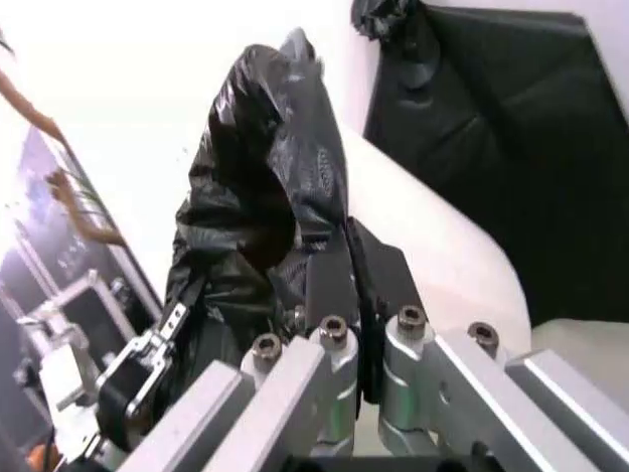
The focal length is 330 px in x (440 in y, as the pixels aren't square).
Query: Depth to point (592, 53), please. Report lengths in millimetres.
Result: Depth: 288 mm.
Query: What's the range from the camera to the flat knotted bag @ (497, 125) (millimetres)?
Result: It's about 369 mm away.
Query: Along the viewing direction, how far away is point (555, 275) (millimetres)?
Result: It's 389 mm away.
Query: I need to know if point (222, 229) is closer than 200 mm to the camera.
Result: no
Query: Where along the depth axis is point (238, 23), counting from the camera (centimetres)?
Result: Close to 49.4 cm.
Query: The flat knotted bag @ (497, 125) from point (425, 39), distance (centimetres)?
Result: Straight line: 11.0 cm.
